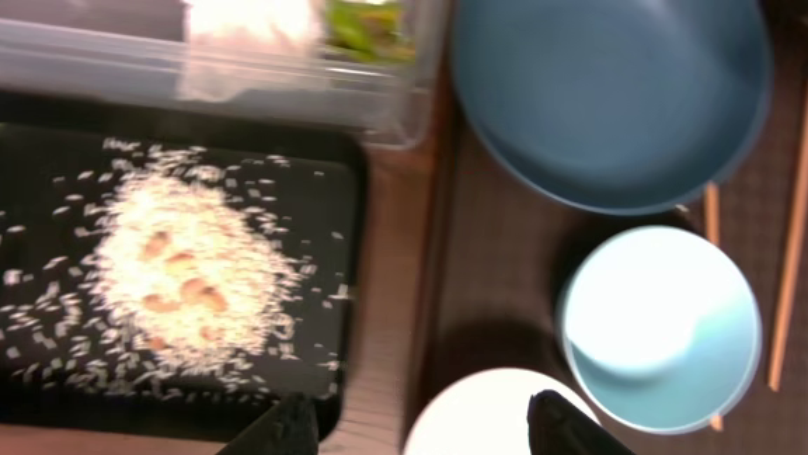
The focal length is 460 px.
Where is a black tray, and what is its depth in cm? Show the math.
Position in the image: (39, 146)
Opposite edges: (141, 432), (168, 113)
Size in the image = sqrt((168 - 141)^2 + (432 - 113)^2) = 320 px
Physical size: about 20.3 cm
Depth = focal length * physical size / size in the image = 460 * 20.3 / 320 = 29.2 cm
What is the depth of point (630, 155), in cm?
31.9
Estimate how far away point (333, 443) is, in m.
0.297
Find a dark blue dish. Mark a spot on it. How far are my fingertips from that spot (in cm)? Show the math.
Where the fingertips would meet: pixel (413, 415), depth: about 9.5 cm
Dark blue dish: pixel (613, 89), depth: about 32.6 cm
Forward = object depth - fingertip depth = 32.6 - 9.5 = 23.1 cm
Right of the fingertips: about 14.1 cm
Down from the fingertips: about -15.2 cm
Total distance = sqrt(forward^2 + right^2 + down^2) = sqrt(23.1^2 + 14.1^2 + (-15.2)^2) = 31.0 cm
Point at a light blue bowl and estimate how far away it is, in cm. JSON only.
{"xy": [660, 320], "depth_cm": 30.1}
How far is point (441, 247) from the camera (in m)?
0.311
